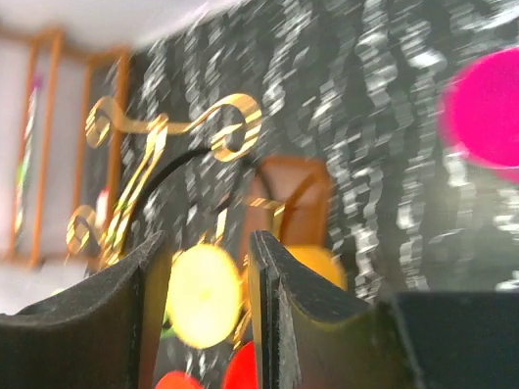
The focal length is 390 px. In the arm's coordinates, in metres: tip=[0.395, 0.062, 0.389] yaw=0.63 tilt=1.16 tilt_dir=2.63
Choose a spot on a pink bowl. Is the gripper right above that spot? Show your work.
Pink bowl: pixel (492, 121)
Where the gripper would land: (447, 234)
Offset right in the image ≈ 0.068 m
Offset up in the image ≈ 0.083 m
Image right, in the arm's axes = (cos(yaw), sin(yaw)) = (cos(0.63), sin(0.63)) = (0.808, 0.589)
Image up, in the arm's axes = (-sin(yaw), cos(yaw)) = (-0.589, 0.808)
Move = offset right × image right + offset up × image up = 0.068 × (0.808, 0.589) + 0.083 × (-0.589, 0.808) = (0.006, 0.107) m
Target = tip + move = (0.395, 0.062) + (0.006, 0.107) = (0.401, 0.169) m
Distance to move = √(0.006² + 0.107²) = 0.107 m
Lined up (within 0.02 m)? 0.107 ≥ 0.02, so no
